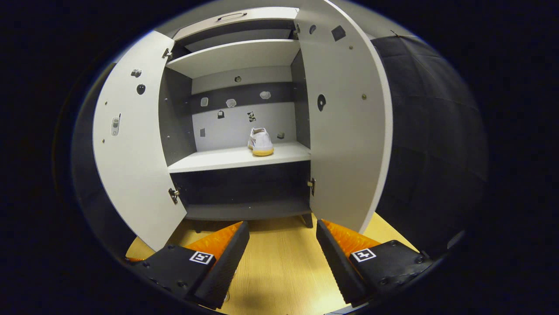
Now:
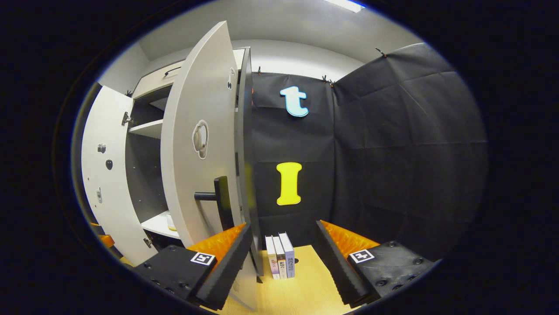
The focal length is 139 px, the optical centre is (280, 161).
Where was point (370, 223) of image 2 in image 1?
[395, 163]
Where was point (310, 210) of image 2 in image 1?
hidden
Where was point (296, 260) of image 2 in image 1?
hidden
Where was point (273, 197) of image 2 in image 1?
hidden
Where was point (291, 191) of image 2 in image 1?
hidden
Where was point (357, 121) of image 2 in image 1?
hidden
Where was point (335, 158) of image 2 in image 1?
hidden
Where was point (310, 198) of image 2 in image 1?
hidden
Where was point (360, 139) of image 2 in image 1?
hidden
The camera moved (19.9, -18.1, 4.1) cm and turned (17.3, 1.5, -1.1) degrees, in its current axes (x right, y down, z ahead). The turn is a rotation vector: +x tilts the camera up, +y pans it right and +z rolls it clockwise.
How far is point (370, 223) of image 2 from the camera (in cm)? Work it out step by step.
In image 1: (395, 163)
Lens distortion: too large to triangulate
Estimated depth ≈ 61.6 cm
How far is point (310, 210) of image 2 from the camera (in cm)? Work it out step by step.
In image 1: hidden, so can't triangulate
Estimated depth ≈ 90.0 cm
